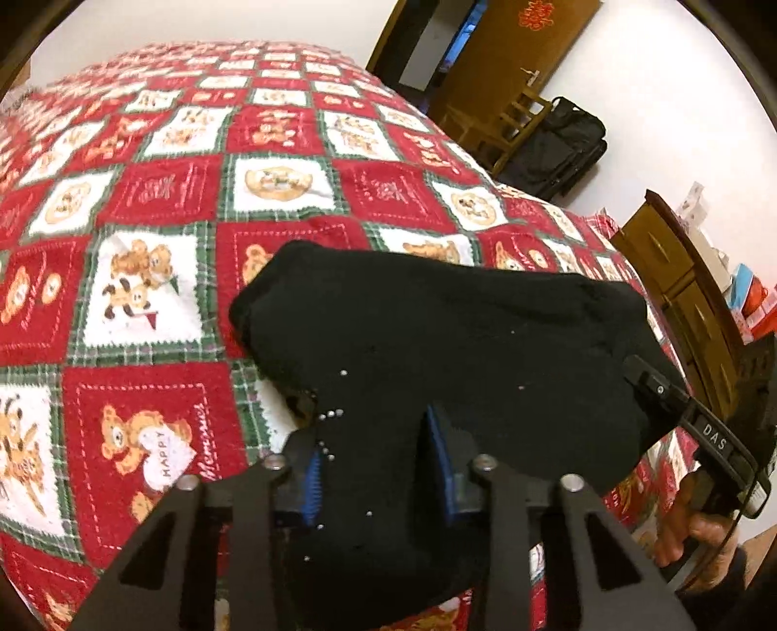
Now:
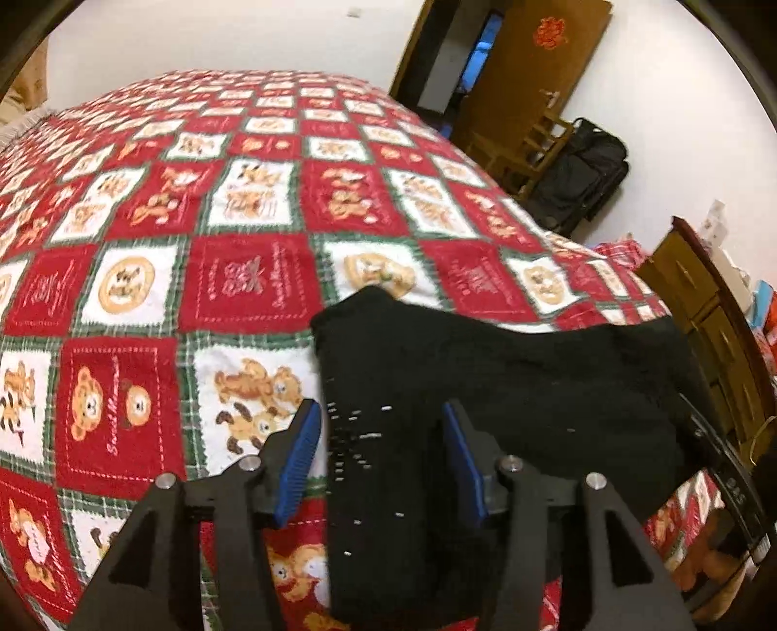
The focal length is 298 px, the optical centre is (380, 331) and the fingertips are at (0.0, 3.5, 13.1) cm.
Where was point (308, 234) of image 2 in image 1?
[224, 155]
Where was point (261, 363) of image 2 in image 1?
[145, 241]
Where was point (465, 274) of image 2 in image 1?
[374, 185]
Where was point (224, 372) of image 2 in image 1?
[118, 254]
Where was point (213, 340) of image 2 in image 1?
[115, 229]
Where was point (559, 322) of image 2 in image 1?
[483, 236]
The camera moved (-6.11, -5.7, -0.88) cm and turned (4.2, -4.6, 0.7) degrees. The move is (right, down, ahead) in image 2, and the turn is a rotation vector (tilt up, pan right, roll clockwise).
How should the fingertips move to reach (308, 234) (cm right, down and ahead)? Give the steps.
Same point in image 1: (224, 155)
Lens distortion: too large to triangulate
Depth ~ 22.7 cm
Right of the camera ~ -5.8 cm
Down from the camera ~ -7.8 cm
From the fingertips = (right, down, depth) - fingertips = (-5.8, -7.8, 22.7) - (0.0, 3.5, 13.1) = (-5.8, -11.3, 9.6) cm
If I closed now, would that point be between the fingertips? no
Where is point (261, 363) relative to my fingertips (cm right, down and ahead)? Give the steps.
Same point in image 1: (145, 241)
Lens distortion: too large to triangulate
Depth ~ 15.7 cm
Right of the camera ~ -6.7 cm
Down from the camera ~ 1.8 cm
From the fingertips = (right, down, depth) - fingertips = (-6.7, 1.8, 15.7) - (0.0, 3.5, 13.1) = (-6.7, -1.7, 2.6) cm
If I closed now, would that point be between the fingertips? no
